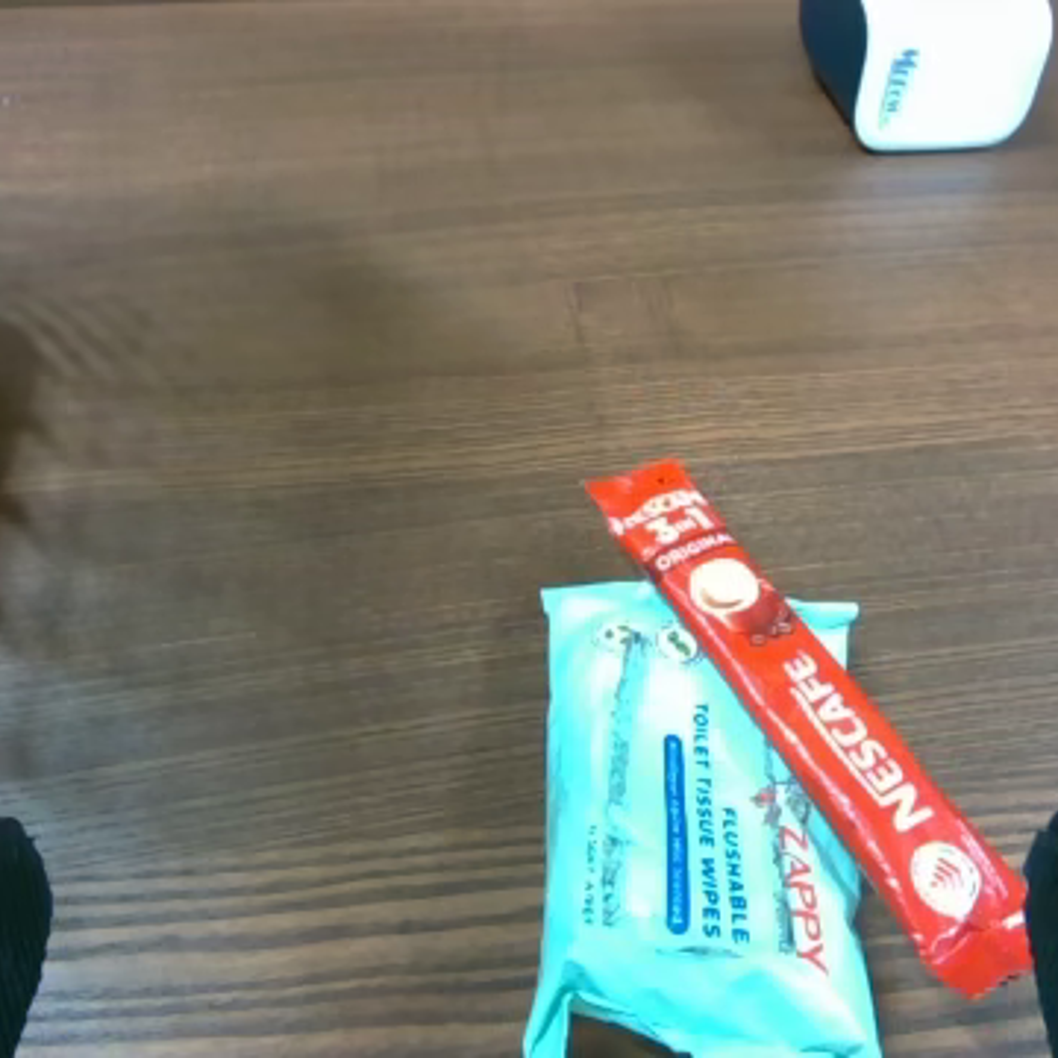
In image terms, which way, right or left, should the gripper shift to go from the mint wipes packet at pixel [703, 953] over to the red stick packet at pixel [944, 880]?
right
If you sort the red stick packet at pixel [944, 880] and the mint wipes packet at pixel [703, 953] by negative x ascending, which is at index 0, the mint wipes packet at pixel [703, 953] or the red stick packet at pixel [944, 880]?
the red stick packet
